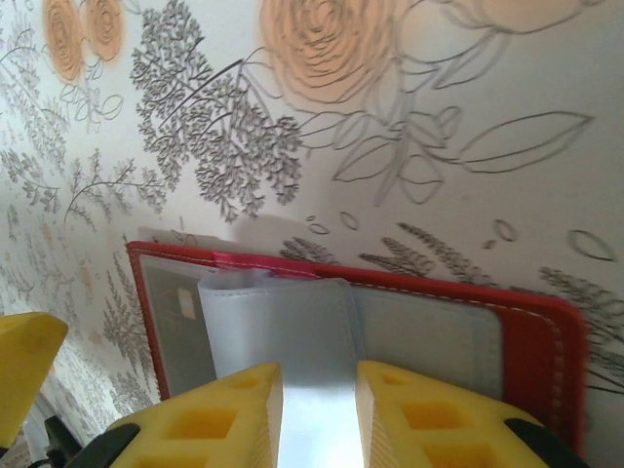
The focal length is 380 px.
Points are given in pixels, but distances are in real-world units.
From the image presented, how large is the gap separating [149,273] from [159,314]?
0.059 feet

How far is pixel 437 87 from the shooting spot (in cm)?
7.1

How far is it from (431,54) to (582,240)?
0.042 meters

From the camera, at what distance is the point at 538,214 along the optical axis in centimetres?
6.6

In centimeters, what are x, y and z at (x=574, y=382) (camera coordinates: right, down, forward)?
(4.7, 2.7, 6.7)

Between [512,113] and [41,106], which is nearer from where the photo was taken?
[512,113]

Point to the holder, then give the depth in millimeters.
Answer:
[530,341], 70 millimeters

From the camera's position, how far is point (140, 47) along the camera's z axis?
130mm

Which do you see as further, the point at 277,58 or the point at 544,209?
the point at 277,58

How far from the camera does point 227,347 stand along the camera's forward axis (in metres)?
0.118

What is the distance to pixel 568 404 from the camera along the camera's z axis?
2.71 inches

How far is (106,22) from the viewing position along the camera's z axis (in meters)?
0.141

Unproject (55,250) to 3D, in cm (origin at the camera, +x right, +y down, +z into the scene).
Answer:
(-17.3, 1.1, 25.0)

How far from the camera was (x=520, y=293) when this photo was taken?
0.231 ft

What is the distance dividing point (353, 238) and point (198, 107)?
0.216 ft

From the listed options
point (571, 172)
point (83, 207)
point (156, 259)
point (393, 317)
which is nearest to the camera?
point (571, 172)

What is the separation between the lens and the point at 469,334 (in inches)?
3.04
